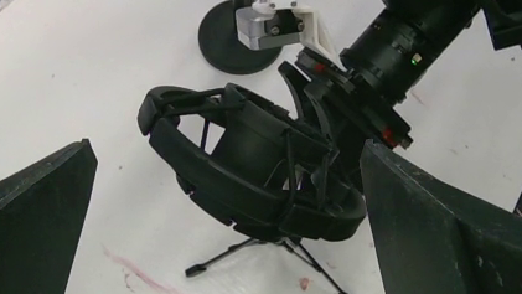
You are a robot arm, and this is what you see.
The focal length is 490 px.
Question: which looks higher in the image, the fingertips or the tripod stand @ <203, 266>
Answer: The fingertips.

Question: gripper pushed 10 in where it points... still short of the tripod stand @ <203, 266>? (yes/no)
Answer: No.

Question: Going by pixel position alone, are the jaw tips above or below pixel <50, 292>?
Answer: Above.

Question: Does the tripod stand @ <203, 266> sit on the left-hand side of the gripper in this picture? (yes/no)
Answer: Yes.

